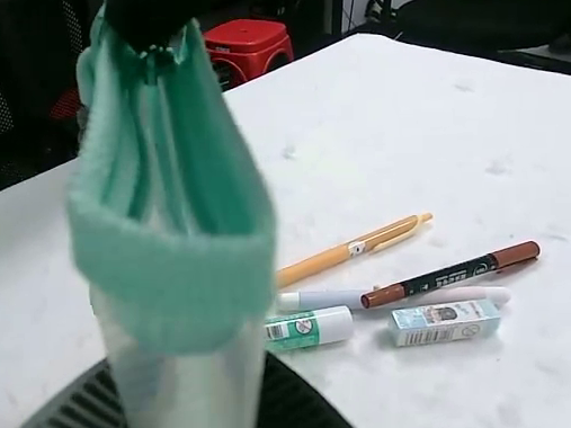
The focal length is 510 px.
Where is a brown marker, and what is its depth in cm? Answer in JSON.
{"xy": [522, 252], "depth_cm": 32.0}
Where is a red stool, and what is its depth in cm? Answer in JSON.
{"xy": [247, 47], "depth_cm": 182.8}
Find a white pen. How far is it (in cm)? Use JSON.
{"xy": [294, 301], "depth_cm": 32.3}
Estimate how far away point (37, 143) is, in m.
0.595
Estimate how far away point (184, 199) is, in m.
0.113
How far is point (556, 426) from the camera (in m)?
0.246
